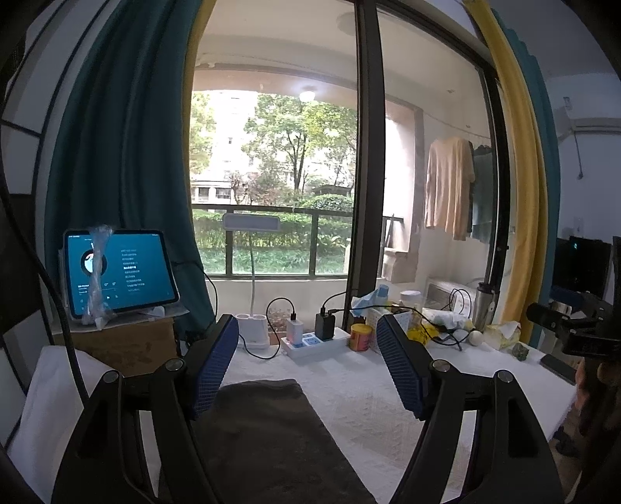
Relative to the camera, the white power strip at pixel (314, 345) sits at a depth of 55.8 centimeters.
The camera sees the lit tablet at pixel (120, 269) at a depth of 35.0 centimeters.
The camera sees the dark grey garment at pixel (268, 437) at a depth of 28.1 centimeters.
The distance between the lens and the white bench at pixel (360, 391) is 41.7 centimeters.
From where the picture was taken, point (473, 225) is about 157.1 centimeters away.
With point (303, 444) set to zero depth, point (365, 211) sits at 38.0 centimeters.
